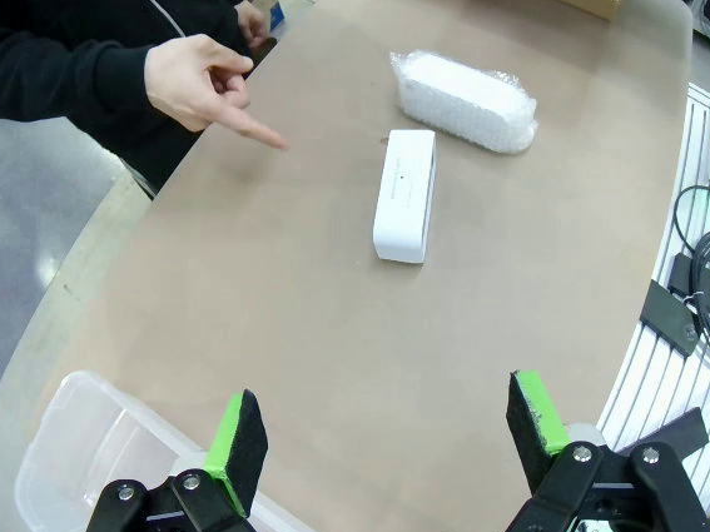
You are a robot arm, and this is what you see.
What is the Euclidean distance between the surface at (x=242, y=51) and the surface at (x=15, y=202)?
about 1.908 m
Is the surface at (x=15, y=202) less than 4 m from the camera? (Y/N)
Y
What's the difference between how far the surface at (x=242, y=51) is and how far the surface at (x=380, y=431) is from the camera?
about 0.295 m
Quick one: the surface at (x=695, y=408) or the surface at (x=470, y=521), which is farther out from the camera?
the surface at (x=695, y=408)
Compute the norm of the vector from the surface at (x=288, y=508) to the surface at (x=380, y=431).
about 0.127 m
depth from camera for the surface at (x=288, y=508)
about 0.418 m
